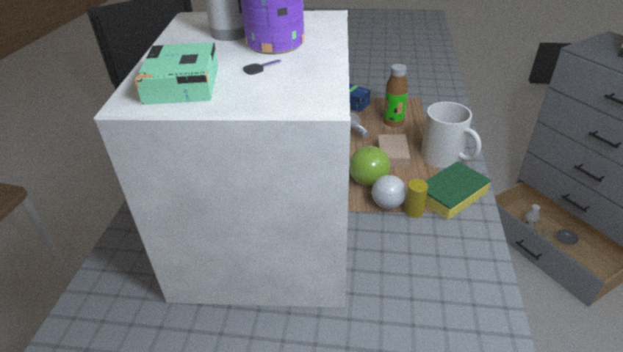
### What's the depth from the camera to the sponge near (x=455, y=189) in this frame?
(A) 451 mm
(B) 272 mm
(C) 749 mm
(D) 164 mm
C

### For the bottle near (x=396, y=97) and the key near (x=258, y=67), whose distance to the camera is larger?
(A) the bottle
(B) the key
A

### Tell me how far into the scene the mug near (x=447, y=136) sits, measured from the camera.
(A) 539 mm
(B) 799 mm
B

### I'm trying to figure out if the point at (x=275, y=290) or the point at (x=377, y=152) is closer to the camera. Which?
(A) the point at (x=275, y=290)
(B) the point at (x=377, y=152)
A

